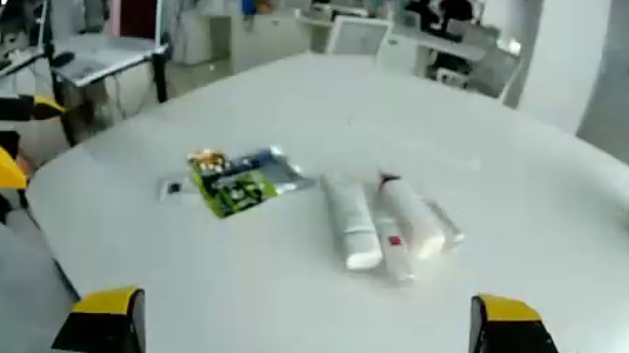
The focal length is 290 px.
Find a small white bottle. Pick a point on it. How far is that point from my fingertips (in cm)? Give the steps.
Where the fingertips would meet: pixel (323, 280), depth ≈ 12.8 cm
Small white bottle: pixel (346, 202), depth ≈ 37.7 cm
Ahead = object depth - fingertip depth = 37.7 - 12.8 = 24.9 cm
Right of the fingertips ≈ 5.1 cm
Down from the fingertips ≈ -0.2 cm
Total distance = √(ahead² + right² + down²) = √(24.9² + 5.1² + (-0.2)²) = 25.4 cm
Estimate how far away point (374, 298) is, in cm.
28.0
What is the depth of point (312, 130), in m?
0.600
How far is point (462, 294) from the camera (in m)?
0.278
